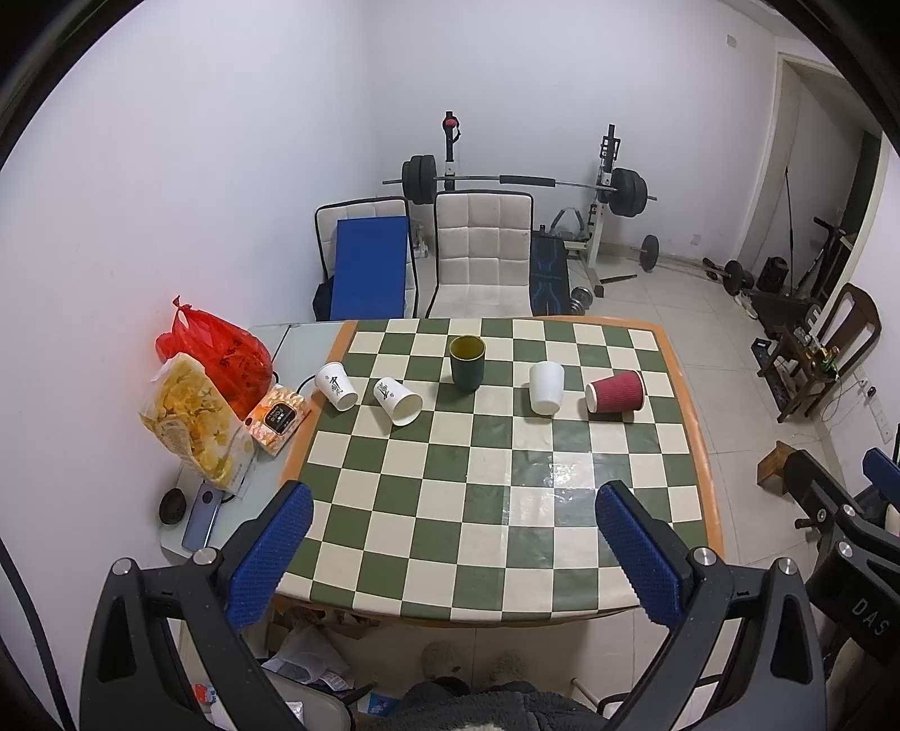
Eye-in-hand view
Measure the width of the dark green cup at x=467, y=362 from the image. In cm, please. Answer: About 6.8 cm across.
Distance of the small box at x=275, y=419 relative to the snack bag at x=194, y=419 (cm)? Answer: They're about 19.4 cm apart.
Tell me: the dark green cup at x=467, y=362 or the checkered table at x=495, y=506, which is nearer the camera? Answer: the checkered table
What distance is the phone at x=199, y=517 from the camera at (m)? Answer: That's 0.547 m.
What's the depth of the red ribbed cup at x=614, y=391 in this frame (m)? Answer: Estimated at 0.639 m.
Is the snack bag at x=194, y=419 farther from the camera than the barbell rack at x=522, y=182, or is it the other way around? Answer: I think the barbell rack.
